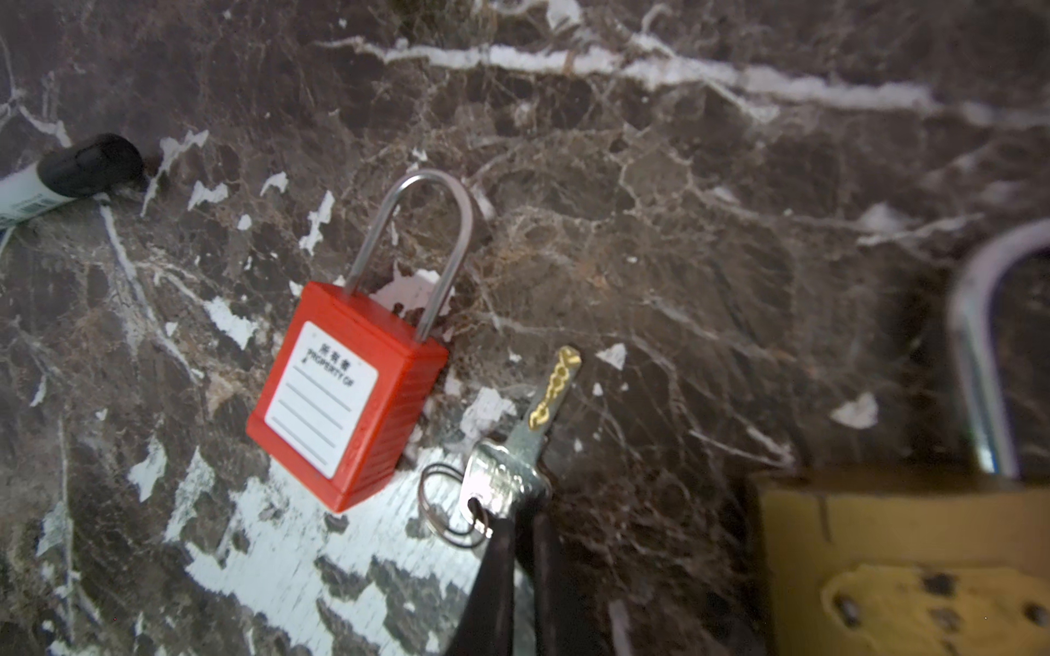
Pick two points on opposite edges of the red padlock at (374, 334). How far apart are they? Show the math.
Physical size ≈ 4.2 cm
Opposite edges: (301, 299), (442, 367)
Apparent size = sqrt((442 - 301)^2 + (367 - 299)^2) = 157 px
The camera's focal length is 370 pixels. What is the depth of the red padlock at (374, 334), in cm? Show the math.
Distance from the camera = focal length * physical size / apparent size = 370 * 4.2 / 157 = 9.9 cm
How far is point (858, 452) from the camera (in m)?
0.079
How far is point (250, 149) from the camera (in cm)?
13.5
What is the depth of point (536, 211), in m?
0.102
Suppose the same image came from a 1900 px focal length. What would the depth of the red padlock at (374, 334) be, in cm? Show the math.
Distance from the camera = focal length * physical size / apparent size = 1900 * 4.2 / 157 = 50.8 cm
